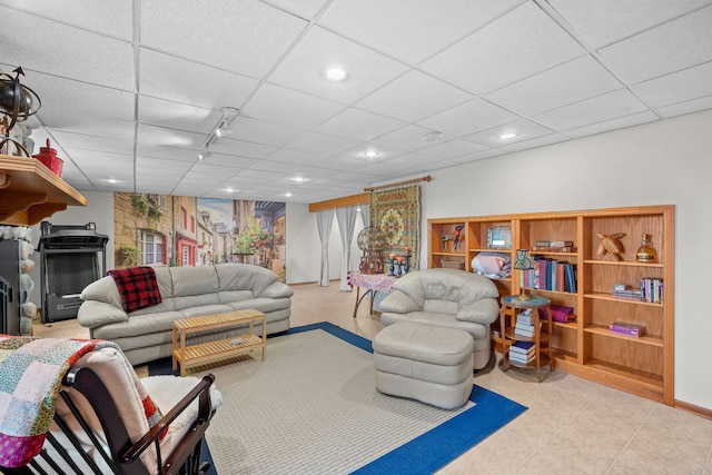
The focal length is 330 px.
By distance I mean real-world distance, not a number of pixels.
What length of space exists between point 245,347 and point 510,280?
3025mm

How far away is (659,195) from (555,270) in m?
1.06

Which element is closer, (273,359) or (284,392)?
(284,392)

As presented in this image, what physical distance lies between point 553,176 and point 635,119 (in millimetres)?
833

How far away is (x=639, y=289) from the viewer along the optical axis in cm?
298

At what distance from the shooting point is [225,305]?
420 cm

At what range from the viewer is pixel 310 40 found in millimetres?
1622

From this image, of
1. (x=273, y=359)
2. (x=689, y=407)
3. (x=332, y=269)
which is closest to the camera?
(x=689, y=407)

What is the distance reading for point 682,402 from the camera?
8.51 ft

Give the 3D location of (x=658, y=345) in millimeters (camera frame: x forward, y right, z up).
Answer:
(2727, 2509, -896)

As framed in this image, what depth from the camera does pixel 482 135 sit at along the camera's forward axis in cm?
310

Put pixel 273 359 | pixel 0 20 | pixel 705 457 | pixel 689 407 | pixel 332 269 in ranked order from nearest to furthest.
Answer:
pixel 0 20
pixel 705 457
pixel 689 407
pixel 273 359
pixel 332 269

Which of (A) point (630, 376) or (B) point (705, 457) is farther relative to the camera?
(A) point (630, 376)

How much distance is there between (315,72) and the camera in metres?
1.94

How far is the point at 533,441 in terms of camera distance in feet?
7.08

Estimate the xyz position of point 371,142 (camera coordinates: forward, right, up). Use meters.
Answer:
(3.38, 0.15, 0.97)

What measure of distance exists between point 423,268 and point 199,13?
4.10 meters

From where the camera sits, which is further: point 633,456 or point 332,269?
point 332,269

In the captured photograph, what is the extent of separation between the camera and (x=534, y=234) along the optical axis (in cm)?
377

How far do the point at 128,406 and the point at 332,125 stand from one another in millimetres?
2398

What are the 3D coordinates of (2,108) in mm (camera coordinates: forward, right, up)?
(1253, -1348, 493)

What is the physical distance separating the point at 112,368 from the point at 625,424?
10.3 feet

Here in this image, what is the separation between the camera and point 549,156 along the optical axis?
3453 mm
